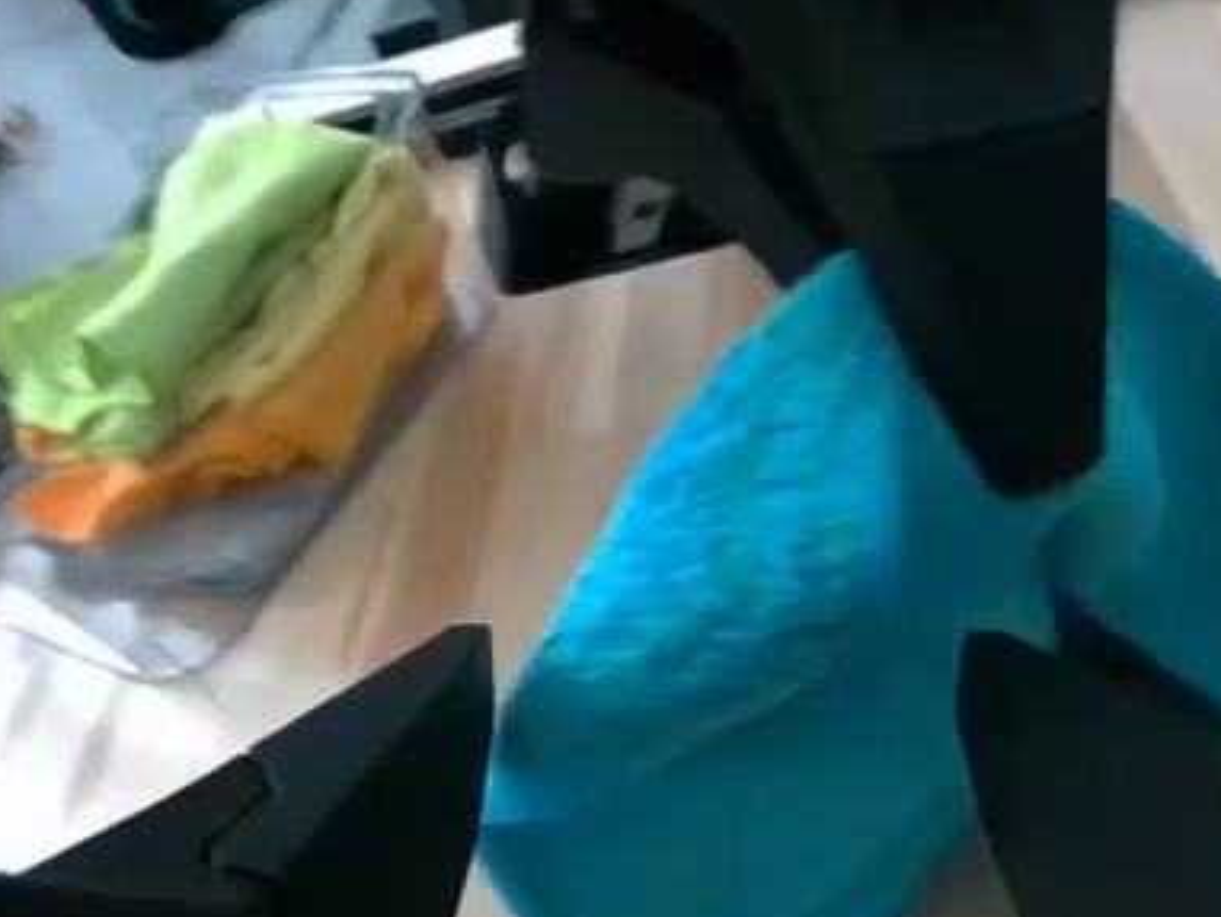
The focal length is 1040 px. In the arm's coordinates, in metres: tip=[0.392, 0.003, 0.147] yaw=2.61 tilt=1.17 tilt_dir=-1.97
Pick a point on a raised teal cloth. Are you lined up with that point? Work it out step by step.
Raised teal cloth: at (778, 653)
Going straight down, the gripper lands at: (748, 682)
Gap right in the picture ~ 0.006 m
Gap up in the picture ~ -0.008 m, ignoring height (the point only appears above the landing spot because of the viewpoint)
Picture right, in the arm's axes = (cos(yaw), sin(yaw)) = (cos(2.61), sin(2.61)) = (-0.862, 0.507)
Picture up, in the arm's axes = (-sin(yaw), cos(yaw)) = (-0.507, -0.862)
Move = gap right * picture right + gap up * picture up = 0.006 * (-0.862, 0.507) + (-0.008) * (-0.507, -0.862) = (-0.001, 0.010) m
Target = tip + move = (0.392, 0.003) + (-0.001, 0.010) = (0.391, 0.013) m
Length of the move = sqrt((-0.001)**2 + 0.010**2) = 0.010 m
Lined up (within 0.02 m)? 0.010 < 0.02, so yes
